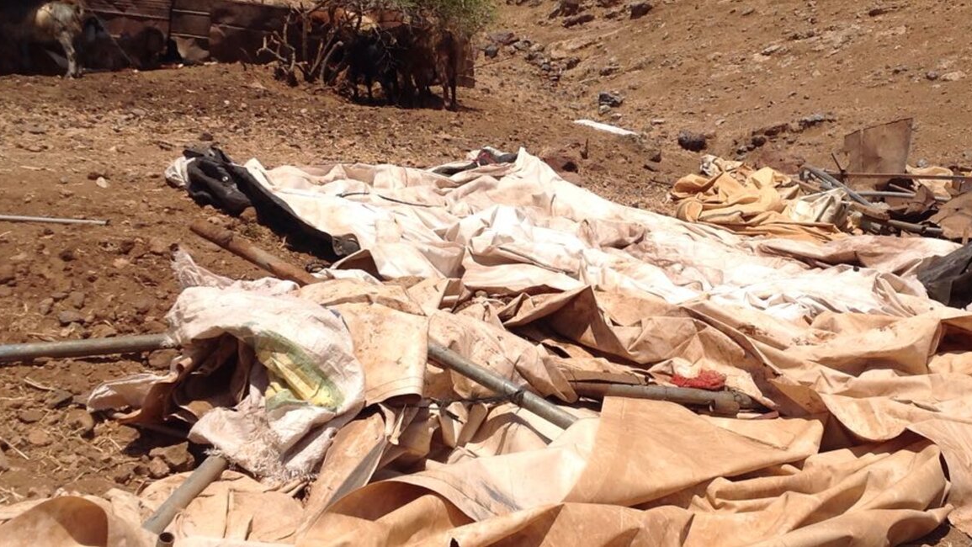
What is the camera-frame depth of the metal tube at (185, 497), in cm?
264.3
